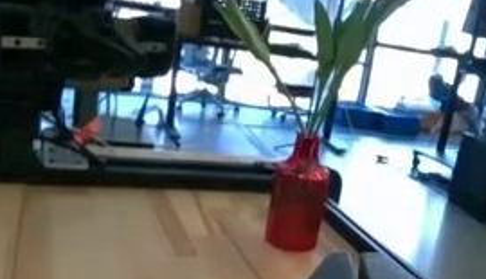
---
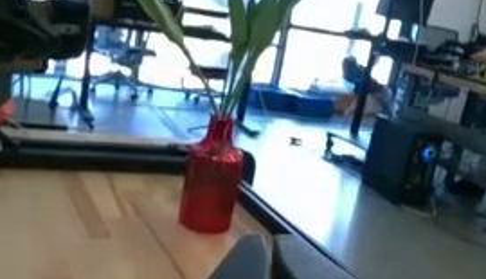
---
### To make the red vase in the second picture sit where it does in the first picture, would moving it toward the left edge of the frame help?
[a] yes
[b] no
b

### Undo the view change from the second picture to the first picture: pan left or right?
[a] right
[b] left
a

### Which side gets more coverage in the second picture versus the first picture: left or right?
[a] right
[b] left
a

